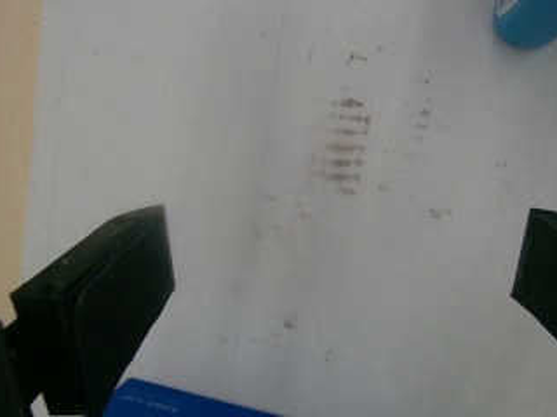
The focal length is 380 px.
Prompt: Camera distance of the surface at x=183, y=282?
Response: I'd say 12.6 inches.

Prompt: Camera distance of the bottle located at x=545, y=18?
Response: I'd say 8.2 inches.

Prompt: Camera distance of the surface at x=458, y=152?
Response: I'd say 10.6 inches.

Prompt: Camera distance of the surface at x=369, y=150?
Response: I'd say 11.1 inches.

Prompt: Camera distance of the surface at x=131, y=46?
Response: I'd say 12.3 inches.

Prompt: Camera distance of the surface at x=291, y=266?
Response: I'd say 11.8 inches.

